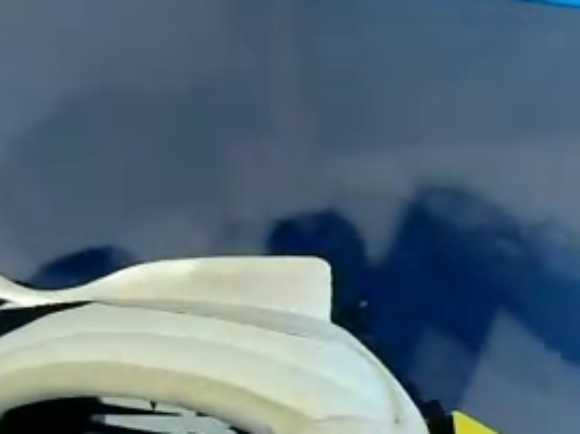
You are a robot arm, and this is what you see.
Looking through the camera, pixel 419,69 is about 351 millimetres away.
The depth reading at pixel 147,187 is 330 millimetres.
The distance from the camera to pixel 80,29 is 339 millimetres.
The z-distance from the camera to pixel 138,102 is 336 millimetres.
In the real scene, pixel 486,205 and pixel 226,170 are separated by 208 millimetres, point to point.
